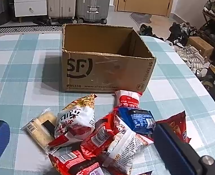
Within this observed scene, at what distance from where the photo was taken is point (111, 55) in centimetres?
34.0

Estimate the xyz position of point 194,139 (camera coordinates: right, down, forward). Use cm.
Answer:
(20.0, 11.8, 34.6)

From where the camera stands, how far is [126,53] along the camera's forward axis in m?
0.51

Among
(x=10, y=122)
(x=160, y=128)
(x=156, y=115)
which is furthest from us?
(x=156, y=115)

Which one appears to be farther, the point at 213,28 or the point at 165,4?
the point at 165,4

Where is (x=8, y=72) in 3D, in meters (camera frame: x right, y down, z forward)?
(-0.261, -0.036, 0.408)

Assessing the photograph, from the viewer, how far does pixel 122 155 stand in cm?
25.5

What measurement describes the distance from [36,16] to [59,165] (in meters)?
1.79

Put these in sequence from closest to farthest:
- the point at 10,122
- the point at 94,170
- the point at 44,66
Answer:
the point at 94,170
the point at 10,122
the point at 44,66

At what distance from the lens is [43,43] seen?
0.54 meters

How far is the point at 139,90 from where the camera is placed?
16.51 inches

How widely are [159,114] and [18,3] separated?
1.74 m

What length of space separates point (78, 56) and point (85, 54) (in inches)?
0.58

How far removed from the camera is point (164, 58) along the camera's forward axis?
0.58 m

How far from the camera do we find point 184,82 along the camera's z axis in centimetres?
49.6

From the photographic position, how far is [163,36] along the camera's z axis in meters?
1.86

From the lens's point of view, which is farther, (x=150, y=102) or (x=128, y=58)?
(x=150, y=102)

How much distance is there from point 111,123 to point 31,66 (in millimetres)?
297

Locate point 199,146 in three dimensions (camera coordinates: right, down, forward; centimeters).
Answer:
(20.8, 13.3, 33.2)

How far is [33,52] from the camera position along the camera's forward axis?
1.606ft

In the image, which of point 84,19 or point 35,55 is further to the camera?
point 84,19

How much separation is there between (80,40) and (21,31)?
1.36m

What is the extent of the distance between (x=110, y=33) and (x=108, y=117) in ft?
0.89
